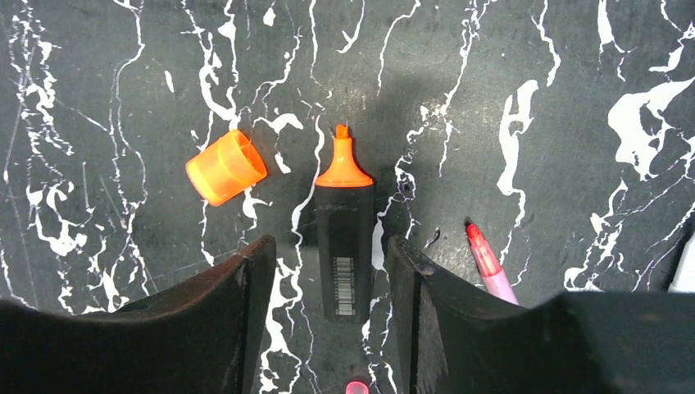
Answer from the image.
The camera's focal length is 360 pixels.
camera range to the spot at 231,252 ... 193 mm
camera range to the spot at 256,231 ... 189 mm
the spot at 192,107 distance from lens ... 177 mm
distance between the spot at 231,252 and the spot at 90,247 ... 86 mm
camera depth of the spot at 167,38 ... 171 mm
